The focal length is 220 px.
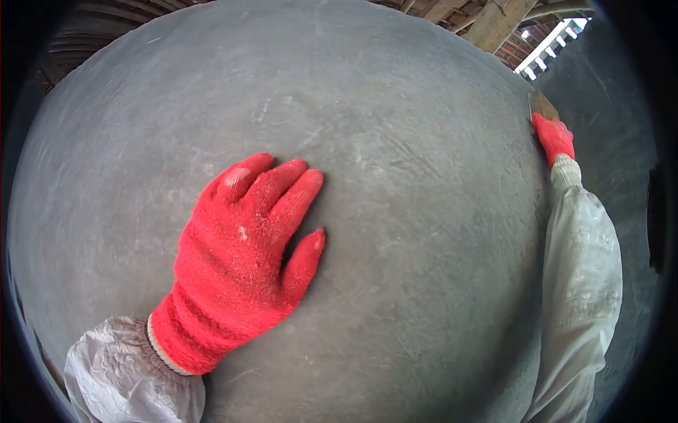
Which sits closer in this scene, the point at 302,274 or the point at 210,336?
the point at 210,336

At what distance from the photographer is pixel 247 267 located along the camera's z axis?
0.120 meters

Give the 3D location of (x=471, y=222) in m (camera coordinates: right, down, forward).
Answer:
(0.148, 0.004, 0.198)

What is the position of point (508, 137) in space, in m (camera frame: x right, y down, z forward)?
(0.275, -0.126, 0.239)

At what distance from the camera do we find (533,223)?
0.703 feet

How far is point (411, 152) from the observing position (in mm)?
205

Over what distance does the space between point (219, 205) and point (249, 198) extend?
0.071ft

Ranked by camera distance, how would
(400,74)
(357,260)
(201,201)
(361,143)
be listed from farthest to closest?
1. (400,74)
2. (361,143)
3. (357,260)
4. (201,201)

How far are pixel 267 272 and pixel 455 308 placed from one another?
0.585ft

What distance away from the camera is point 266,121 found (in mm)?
193

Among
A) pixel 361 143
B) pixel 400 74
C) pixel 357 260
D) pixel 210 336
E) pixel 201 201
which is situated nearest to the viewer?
pixel 210 336

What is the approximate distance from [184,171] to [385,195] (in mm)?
193

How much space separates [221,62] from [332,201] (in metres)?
0.246

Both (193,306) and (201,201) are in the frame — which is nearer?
(193,306)

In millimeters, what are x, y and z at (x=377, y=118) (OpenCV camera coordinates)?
(47, -105, 208)

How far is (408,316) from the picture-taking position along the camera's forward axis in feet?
0.555

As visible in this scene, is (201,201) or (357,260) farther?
(357,260)

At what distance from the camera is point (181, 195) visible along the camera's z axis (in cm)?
16.6

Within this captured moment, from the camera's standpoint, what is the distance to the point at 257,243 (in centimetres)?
12.4

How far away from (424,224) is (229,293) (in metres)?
0.170

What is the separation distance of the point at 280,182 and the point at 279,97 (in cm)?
11.8

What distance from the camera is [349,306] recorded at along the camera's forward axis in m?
0.166

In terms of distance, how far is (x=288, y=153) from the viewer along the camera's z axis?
18.9cm
